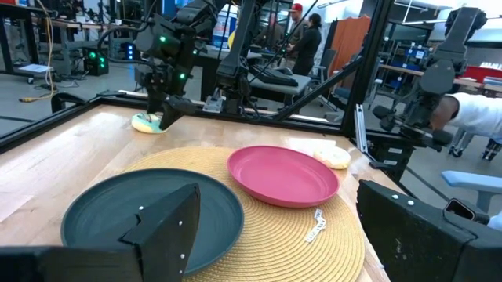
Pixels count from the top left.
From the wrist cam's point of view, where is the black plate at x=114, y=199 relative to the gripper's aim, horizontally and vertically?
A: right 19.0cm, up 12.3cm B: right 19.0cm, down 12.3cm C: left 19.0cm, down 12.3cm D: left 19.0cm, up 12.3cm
C
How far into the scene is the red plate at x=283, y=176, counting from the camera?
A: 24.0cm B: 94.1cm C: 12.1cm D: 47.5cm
D
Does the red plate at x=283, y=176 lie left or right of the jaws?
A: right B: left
A
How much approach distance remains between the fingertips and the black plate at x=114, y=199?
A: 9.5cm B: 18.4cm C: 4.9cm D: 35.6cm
B
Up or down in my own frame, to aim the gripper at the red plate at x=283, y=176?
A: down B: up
A
